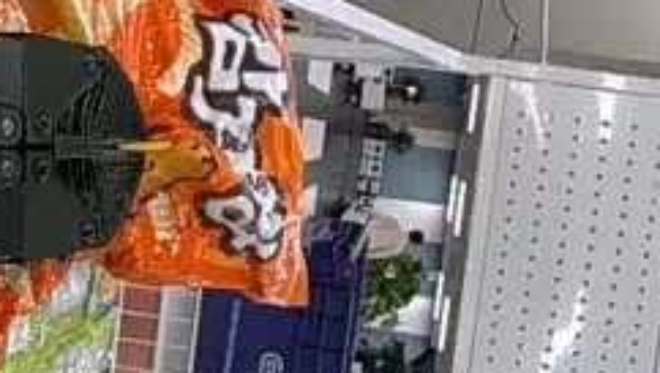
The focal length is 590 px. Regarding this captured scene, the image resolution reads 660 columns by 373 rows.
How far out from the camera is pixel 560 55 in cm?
209.8

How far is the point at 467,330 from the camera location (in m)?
0.541

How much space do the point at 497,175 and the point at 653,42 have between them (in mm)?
1886

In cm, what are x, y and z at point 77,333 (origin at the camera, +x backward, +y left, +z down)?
(-46.4, 19.3, 11.2)

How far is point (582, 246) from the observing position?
533mm

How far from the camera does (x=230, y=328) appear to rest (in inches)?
48.08

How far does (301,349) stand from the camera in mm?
1199

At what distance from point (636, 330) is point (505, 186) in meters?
0.180

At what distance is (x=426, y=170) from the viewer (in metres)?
9.330

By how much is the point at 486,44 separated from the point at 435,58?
169.6cm

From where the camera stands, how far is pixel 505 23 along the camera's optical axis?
205.8 centimetres

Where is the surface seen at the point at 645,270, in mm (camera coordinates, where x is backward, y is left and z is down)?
(-533, -286, 77)

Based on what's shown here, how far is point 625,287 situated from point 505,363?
5.09 inches

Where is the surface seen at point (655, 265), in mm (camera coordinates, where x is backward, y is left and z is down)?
(-532, -296, 72)

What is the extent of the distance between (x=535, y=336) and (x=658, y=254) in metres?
0.133

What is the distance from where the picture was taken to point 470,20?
2072 mm

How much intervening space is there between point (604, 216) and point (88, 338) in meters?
0.454

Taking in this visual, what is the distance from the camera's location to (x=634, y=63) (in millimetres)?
2088
